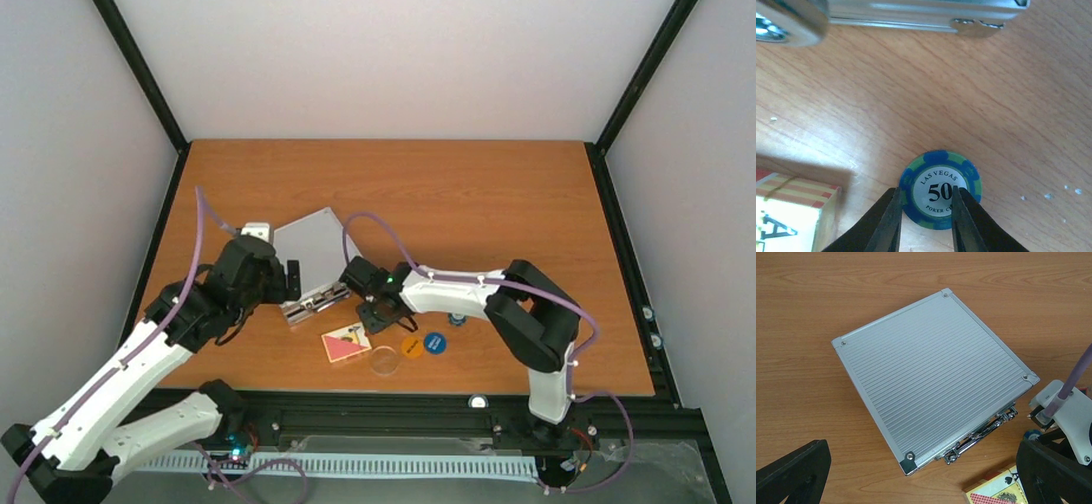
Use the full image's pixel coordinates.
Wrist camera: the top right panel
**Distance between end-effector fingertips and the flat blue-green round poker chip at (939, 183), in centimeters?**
It measures 0.9 cm.

